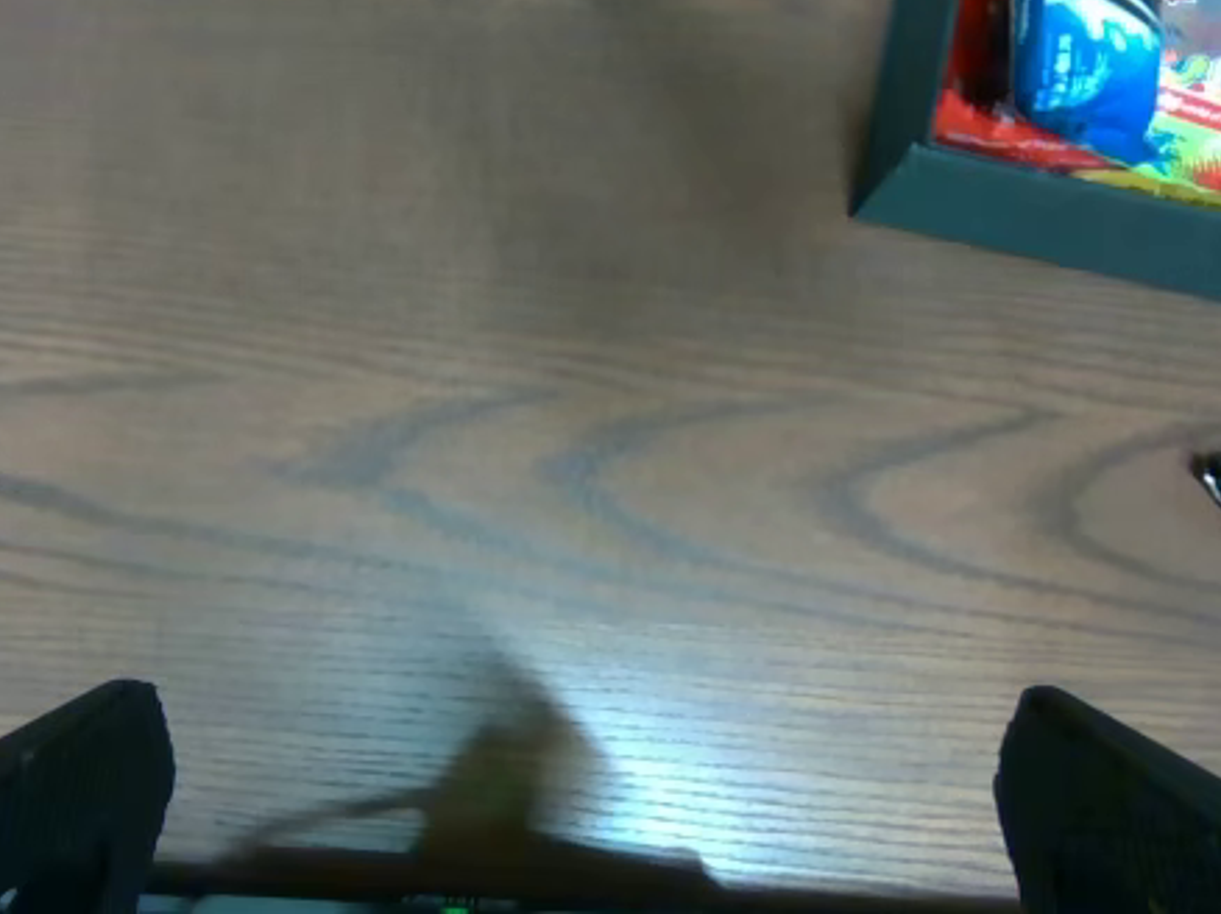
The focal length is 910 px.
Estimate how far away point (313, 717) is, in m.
0.38
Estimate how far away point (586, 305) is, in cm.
39.6
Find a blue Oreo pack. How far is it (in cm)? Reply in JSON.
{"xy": [1085, 23], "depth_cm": 32.2}
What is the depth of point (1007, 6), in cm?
35.6
